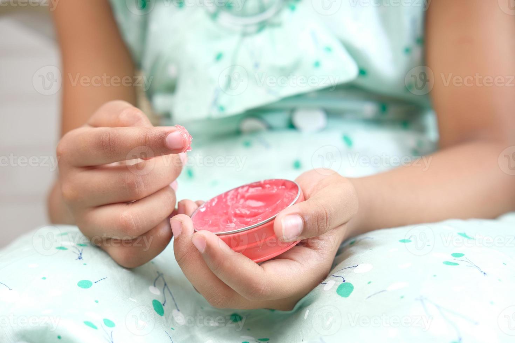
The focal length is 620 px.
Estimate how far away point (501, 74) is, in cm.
39.8
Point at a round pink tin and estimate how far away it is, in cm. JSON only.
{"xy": [249, 217], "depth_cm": 28.9}
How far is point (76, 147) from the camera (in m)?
0.291
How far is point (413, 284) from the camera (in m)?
0.252
